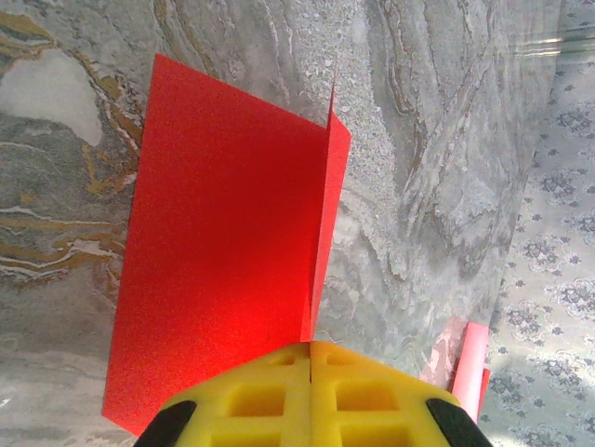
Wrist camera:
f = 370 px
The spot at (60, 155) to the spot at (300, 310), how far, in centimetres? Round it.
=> 8 centimetres.
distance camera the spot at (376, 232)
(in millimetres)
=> 211 millimetres.
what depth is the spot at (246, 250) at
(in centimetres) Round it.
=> 12 centimetres.
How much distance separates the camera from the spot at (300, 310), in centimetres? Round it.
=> 12 centimetres.
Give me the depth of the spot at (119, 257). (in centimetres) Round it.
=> 10 centimetres.
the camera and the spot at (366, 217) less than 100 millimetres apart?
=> No.
